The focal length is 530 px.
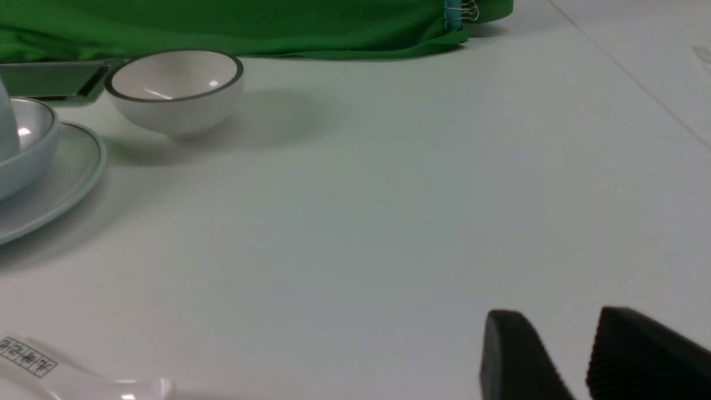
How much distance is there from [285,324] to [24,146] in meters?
0.254

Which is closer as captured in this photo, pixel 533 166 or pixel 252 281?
pixel 252 281

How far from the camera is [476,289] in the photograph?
1.040 ft

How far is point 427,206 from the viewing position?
1.267 feet

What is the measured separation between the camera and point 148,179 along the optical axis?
0.426 meters

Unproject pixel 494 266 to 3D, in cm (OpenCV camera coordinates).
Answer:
(8.9, 4.2, 33.4)

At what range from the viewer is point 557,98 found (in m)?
0.521

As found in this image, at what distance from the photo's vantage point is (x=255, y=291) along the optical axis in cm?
32.3

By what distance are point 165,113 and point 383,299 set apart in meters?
0.241

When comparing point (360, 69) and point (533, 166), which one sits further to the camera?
point (360, 69)

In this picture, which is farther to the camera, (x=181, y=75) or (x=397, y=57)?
(x=397, y=57)

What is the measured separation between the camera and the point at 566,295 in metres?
0.310

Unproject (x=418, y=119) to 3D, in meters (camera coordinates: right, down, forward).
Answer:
(0.059, -0.076, 0.496)

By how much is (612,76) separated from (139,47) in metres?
0.529

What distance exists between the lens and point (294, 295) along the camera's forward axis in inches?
12.55

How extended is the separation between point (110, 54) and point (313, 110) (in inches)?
10.83

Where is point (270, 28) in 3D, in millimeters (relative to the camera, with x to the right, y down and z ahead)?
(-99, -201, 626)

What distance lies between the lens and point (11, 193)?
375mm

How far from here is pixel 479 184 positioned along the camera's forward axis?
408 mm

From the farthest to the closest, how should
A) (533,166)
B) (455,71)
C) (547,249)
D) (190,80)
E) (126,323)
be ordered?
(455,71) → (190,80) → (533,166) → (547,249) → (126,323)

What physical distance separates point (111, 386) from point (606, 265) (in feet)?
0.958

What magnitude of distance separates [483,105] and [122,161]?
0.332 meters

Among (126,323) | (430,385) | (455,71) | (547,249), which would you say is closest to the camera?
(430,385)
